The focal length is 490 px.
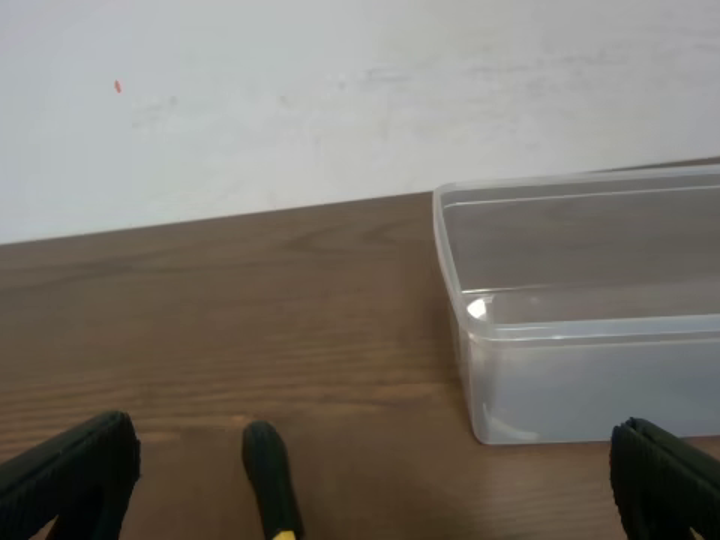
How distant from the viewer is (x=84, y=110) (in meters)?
0.546

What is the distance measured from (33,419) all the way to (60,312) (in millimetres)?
144

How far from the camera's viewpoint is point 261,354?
1.263ft

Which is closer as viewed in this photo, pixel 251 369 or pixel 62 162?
pixel 251 369

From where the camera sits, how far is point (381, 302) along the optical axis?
43.0 cm

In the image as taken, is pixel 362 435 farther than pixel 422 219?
No

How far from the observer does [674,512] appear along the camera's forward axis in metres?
0.075

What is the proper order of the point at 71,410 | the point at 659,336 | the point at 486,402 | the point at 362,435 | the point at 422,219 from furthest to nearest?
the point at 422,219
the point at 71,410
the point at 362,435
the point at 486,402
the point at 659,336

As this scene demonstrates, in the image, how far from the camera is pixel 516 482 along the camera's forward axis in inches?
10.53

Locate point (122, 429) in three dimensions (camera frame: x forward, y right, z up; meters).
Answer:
(0.093, -0.045, -0.030)

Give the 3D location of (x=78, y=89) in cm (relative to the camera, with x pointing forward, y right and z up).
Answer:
(53.5, -30.6, 19.7)

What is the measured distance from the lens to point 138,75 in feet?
1.744

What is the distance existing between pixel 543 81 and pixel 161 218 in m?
0.488

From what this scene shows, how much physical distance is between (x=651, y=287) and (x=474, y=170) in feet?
0.878

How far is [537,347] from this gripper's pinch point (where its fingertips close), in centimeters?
15.6

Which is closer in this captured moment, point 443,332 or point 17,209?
point 443,332

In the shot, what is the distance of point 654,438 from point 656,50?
0.615 metres

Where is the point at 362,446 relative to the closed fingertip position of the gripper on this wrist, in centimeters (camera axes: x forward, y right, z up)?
(20.6, 0.0, -7.5)

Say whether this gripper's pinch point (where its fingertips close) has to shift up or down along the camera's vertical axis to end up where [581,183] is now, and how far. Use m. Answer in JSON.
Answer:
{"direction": "up", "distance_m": 0.100}

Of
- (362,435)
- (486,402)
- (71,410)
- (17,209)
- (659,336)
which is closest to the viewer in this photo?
(659,336)

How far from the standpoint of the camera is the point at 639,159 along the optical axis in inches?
24.00

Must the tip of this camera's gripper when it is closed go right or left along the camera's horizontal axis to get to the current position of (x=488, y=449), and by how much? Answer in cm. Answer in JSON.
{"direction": "right", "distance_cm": 7.5}

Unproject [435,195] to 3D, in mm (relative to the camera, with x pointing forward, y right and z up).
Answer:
(369, 58, 56)

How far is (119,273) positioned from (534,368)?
1.467ft

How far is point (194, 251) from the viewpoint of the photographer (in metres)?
0.550

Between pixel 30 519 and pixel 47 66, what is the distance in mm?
592

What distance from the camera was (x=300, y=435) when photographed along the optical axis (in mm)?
313
